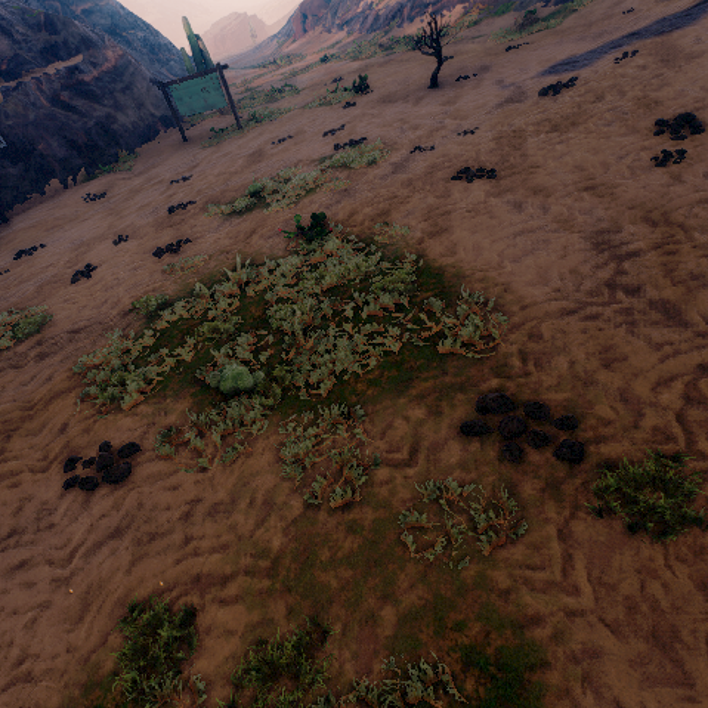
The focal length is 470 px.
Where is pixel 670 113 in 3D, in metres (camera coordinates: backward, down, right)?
(-8.32, -3.98, 5.18)

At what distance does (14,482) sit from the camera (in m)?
4.83

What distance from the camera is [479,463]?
151 inches

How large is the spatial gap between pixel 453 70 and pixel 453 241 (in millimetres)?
12298

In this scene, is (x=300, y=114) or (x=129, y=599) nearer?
(x=129, y=599)

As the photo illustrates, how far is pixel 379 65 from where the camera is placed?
21.3 meters

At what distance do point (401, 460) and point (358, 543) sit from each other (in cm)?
82

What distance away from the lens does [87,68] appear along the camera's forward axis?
783 inches

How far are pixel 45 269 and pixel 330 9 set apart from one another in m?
42.4

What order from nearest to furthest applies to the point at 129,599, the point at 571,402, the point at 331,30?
the point at 129,599
the point at 571,402
the point at 331,30

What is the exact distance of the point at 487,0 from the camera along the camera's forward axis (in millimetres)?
22897

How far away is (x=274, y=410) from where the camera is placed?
4.89m

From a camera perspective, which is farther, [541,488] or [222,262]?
[222,262]

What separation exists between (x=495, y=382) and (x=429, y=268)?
7.90ft

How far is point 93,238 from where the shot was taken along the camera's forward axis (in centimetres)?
1125

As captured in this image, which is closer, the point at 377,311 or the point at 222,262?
the point at 377,311

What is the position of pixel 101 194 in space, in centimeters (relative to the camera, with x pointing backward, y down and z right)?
(-1478, -520, -825)

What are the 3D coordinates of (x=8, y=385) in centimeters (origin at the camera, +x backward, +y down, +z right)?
(-653, 45, -509)

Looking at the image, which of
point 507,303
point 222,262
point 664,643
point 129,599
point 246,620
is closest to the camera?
point 664,643

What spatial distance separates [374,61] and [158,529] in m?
24.6

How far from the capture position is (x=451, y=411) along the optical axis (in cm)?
436

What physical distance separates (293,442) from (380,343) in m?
1.58

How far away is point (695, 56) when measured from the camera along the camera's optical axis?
31.7ft
